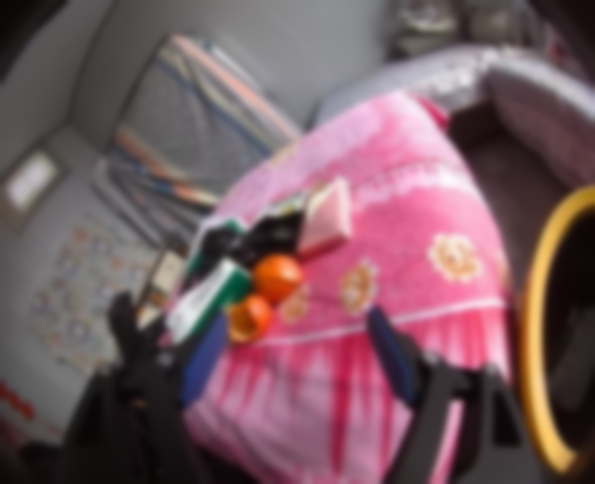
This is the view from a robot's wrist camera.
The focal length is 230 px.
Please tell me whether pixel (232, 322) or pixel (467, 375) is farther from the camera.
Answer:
pixel (232, 322)
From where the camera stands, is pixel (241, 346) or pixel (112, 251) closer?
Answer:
pixel (241, 346)
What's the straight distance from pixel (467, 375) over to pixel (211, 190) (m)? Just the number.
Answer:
1.94
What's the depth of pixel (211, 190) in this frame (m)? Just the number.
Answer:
1.75
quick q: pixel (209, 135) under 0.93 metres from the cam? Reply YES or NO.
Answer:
NO.
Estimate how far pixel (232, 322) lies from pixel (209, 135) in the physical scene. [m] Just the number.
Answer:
1.55
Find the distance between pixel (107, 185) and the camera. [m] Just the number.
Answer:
1.82
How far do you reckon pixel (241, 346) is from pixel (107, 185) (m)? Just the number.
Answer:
2.74
